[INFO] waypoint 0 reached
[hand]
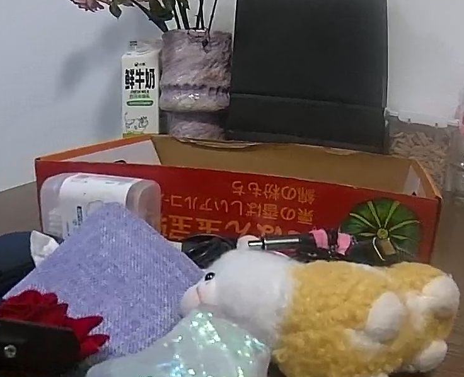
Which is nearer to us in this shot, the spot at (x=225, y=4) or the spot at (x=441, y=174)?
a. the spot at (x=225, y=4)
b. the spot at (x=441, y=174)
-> b. the spot at (x=441, y=174)
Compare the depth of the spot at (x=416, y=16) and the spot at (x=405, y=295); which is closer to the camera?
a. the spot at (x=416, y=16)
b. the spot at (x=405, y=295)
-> b. the spot at (x=405, y=295)
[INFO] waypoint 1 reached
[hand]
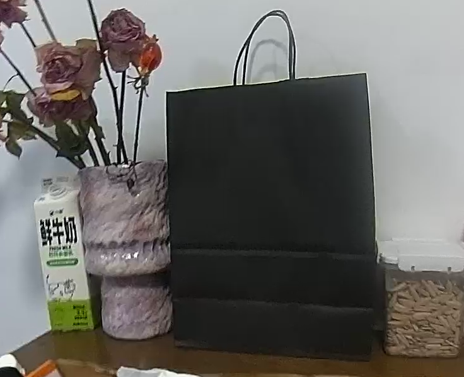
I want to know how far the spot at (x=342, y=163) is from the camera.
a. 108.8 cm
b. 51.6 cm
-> b. 51.6 cm
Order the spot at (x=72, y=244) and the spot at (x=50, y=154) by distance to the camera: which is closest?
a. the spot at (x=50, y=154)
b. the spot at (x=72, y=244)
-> b. the spot at (x=72, y=244)
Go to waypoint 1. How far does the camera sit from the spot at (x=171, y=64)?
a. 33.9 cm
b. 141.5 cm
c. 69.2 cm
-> c. 69.2 cm
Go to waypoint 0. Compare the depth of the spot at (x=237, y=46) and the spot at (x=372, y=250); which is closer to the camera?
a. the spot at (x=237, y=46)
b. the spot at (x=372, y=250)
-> b. the spot at (x=372, y=250)
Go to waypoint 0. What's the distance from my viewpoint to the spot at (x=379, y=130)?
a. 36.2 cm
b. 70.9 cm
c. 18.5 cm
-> b. 70.9 cm
